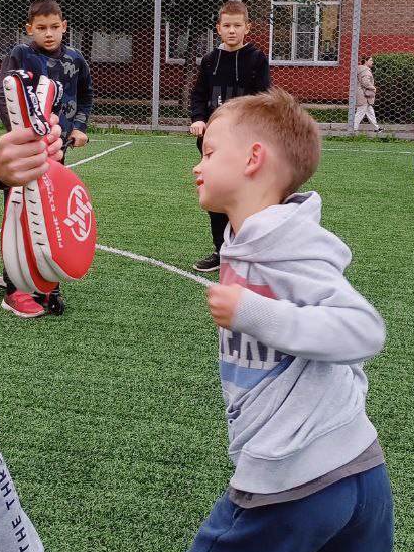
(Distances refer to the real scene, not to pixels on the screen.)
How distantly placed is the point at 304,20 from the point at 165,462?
39.3ft

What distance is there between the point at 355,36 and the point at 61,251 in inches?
452

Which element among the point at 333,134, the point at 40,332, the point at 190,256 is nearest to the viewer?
the point at 40,332

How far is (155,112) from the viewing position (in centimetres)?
1383

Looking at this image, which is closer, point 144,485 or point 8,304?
point 144,485

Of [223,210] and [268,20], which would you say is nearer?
[223,210]

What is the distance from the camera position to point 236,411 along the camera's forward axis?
6.01ft

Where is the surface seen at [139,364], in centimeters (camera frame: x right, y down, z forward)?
(-35, 44, 450)

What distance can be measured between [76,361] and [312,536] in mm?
2898

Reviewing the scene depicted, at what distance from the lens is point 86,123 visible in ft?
19.1

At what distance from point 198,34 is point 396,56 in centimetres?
336

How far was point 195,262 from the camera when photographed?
6.33m

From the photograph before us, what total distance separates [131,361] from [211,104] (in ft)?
7.71

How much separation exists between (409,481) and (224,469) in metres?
0.71

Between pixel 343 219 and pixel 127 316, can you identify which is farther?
pixel 343 219

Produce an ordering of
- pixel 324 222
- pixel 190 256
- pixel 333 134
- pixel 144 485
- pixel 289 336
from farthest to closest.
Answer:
pixel 333 134 > pixel 324 222 > pixel 190 256 > pixel 144 485 > pixel 289 336

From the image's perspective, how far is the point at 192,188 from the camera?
9.18 metres

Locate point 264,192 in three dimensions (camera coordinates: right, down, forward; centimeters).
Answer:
(12, -18, 181)

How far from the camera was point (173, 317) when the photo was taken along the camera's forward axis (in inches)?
204

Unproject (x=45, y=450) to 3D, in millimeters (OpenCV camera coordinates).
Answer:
(-662, 701, 3593)

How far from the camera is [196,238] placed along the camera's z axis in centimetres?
705

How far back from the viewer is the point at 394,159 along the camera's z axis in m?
11.5

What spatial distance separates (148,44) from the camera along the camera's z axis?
14658 millimetres
